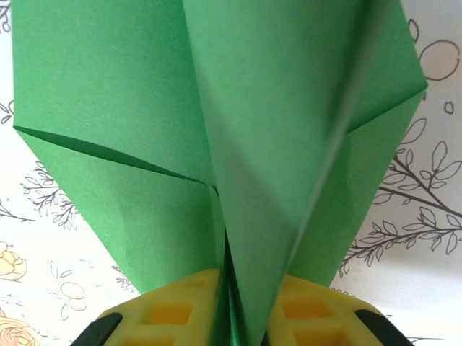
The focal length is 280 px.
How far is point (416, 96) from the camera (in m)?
0.067
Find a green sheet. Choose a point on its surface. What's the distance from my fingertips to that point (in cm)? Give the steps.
Where the fingertips would meet: at (236, 280), depth ≈ 9.3 cm
Green sheet: at (159, 108), depth ≈ 7.3 cm
Forward = object depth - fingertip depth = 7.3 - 9.3 = -2.0 cm
Right of the fingertips ≈ -2.0 cm
Down from the fingertips ≈ -5.2 cm
Distance = √(forward² + right² + down²) = √((-2.0)² + (-2.0)² + (-5.2)²) = 5.9 cm
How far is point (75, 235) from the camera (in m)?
0.092
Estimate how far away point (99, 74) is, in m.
0.071
